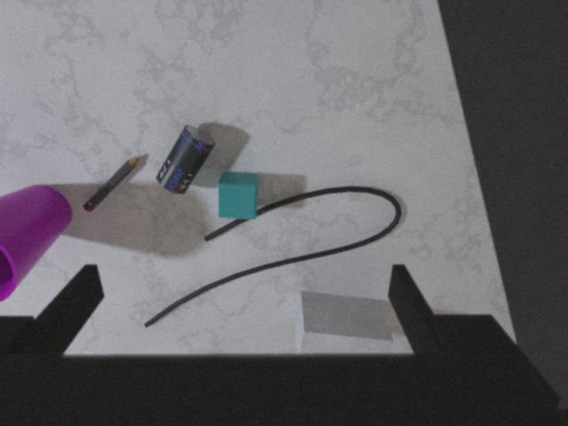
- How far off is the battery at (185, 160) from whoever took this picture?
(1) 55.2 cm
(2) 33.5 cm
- (2)
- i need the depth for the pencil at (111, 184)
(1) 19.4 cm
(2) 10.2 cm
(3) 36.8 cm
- (3)
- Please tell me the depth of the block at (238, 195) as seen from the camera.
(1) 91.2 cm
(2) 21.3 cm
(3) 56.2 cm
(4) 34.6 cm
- (4)
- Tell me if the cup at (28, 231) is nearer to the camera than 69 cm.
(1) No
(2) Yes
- (2)
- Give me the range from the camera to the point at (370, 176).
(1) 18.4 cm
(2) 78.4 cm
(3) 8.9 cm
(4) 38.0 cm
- (4)
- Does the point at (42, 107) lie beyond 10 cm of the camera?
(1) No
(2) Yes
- (2)
